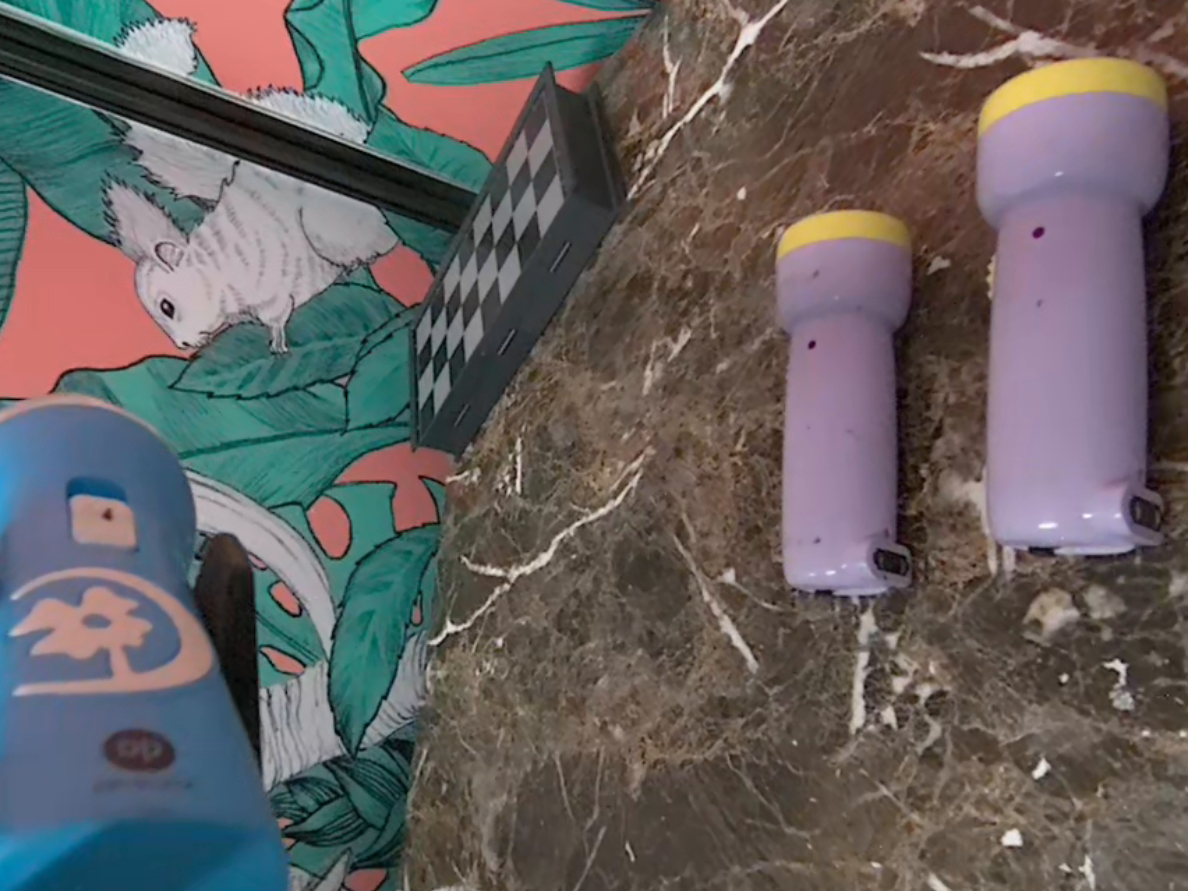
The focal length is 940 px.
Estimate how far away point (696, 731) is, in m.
0.393
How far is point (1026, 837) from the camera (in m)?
0.257
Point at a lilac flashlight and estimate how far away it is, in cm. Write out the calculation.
Location: (1077, 119)
Edges: (1066, 554), (1075, 60)
Size in pixels = sqrt((1075 - 1066)^2 + (554 - 60)^2) = 494 px
Actual size ≈ 12.2 cm
Depth = focal length * actual size / size in pixels = 940 * 12.2 / 494 = 23.2 cm
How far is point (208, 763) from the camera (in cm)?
10.7
